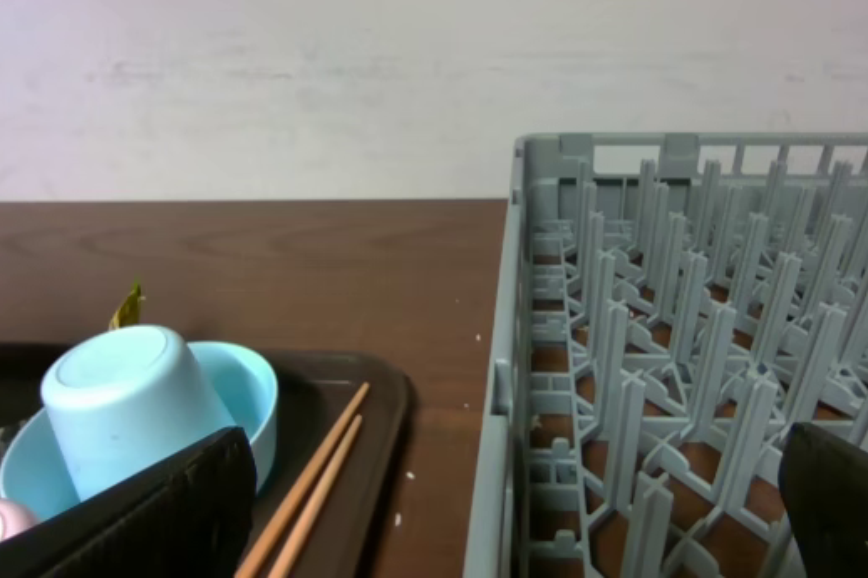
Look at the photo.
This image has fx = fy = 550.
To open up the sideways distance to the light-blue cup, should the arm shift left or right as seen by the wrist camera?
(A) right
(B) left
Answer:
A
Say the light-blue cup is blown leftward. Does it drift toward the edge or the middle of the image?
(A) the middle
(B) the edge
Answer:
B
